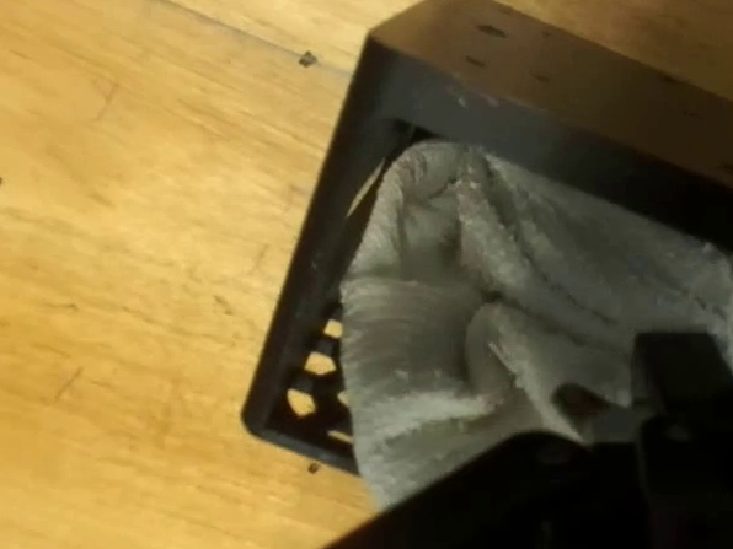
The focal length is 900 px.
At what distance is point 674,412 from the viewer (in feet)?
0.396

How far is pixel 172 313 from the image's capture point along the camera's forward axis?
32.3cm

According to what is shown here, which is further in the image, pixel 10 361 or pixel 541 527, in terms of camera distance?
pixel 10 361

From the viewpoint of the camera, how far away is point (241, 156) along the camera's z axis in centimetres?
29.8

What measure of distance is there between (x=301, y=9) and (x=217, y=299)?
102 millimetres

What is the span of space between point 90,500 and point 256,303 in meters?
0.107

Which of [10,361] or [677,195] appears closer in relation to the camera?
[677,195]

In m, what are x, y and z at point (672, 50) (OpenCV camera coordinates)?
(0.091, -0.067, 0.259)

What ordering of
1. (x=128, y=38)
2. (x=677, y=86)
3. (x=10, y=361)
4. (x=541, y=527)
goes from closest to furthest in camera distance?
1. (x=541, y=527)
2. (x=677, y=86)
3. (x=128, y=38)
4. (x=10, y=361)

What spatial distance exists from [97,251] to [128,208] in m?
0.020

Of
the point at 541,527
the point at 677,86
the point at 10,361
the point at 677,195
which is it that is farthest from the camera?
the point at 10,361

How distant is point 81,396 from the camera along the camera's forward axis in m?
0.342

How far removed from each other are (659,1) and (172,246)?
6.89 inches

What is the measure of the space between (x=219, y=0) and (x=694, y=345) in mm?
193

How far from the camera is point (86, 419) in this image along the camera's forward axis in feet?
1.132

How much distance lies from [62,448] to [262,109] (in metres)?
0.152

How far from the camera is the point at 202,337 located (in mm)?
324

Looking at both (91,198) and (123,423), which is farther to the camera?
(123,423)

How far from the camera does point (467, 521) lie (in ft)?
0.332

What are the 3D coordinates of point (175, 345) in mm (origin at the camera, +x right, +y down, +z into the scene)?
(-65, 25, 327)

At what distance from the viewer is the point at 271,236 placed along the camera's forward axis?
0.306 metres

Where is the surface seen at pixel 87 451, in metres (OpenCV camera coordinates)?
(-0.099, 0.065, 0.350)

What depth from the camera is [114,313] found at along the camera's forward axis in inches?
12.89
